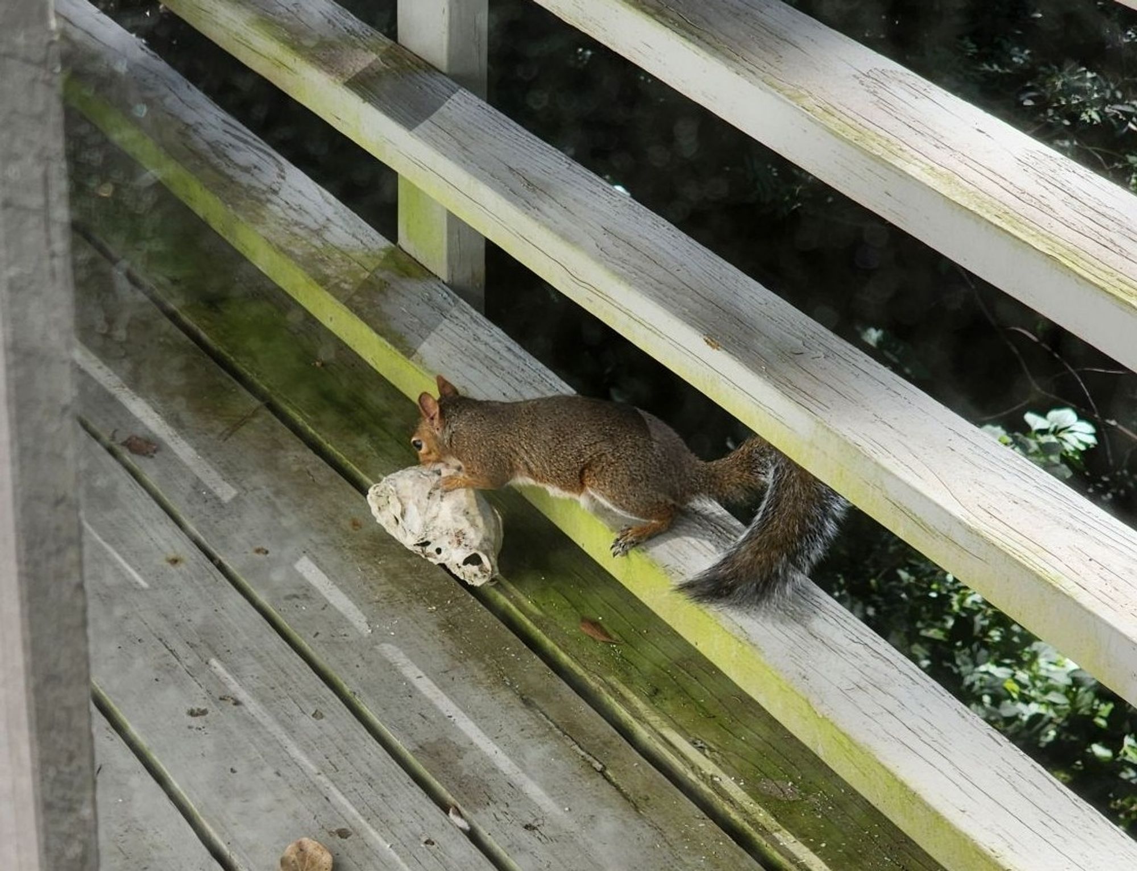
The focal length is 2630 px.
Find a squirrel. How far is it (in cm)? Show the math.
Location: (635, 477)
Edges: (420, 409), (830, 539)
Size in the image = sqrt((830 - 420)^2 + (539 - 409)^2) = 430 px
Real size ≈ 26.3 cm
Depth = focal length * real size / size in the image = 2630 * 26.3 / 430 = 160.9 cm
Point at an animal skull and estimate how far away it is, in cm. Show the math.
Location: (439, 522)
Edges: (378, 482), (497, 563)
Size in the image = sqrt((497 - 378)^2 + (563 - 482)^2) = 144 px
Real size ≈ 9.0 cm
Depth = focal length * real size / size in the image = 2630 * 9.0 / 144 = 164.4 cm
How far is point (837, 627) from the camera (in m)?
1.496
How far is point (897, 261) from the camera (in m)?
2.059
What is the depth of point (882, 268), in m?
2.059
